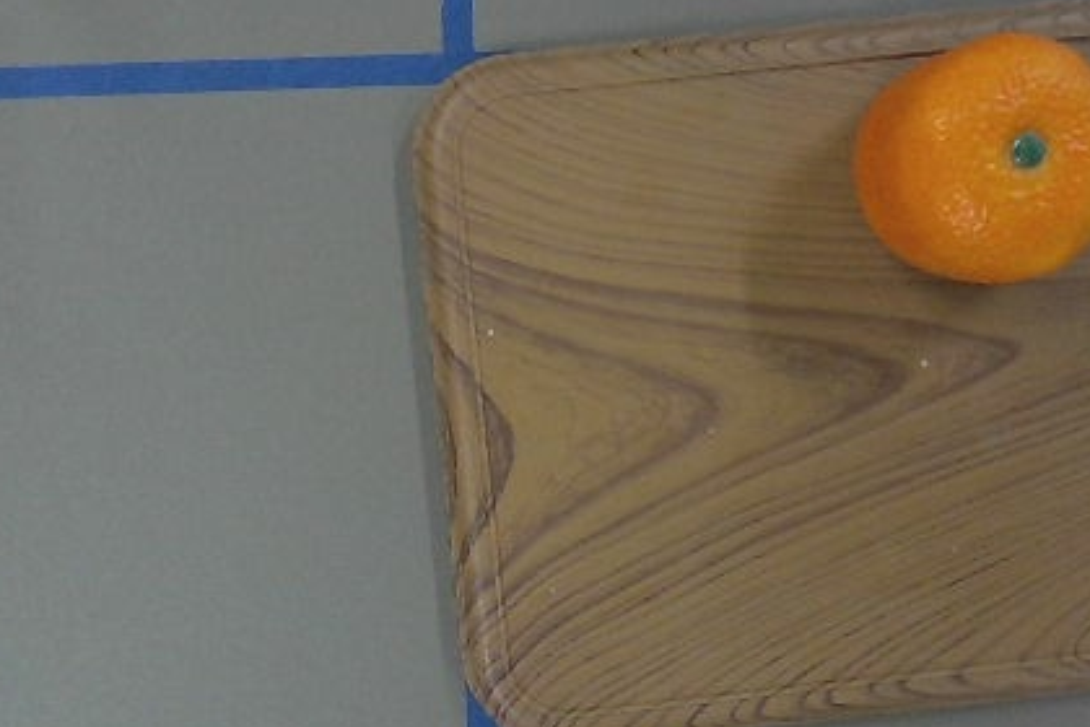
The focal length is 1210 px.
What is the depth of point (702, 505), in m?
0.36
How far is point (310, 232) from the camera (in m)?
0.38
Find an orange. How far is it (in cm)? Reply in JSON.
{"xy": [997, 149], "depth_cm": 31.6}
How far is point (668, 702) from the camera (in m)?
0.36
